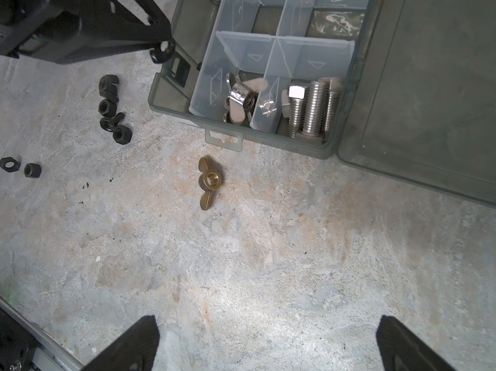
(1) Suppose the brass wing nut @ [211, 180] is rotated so it points at the lid @ [473, 119]. Does it then point left or right in the camera's view?
Solution: right
(2) When the lid @ [473, 119] is pulled away from the brass wing nut @ [211, 180], which side of the lid @ [473, 119] goes first, left or right?
Solution: right
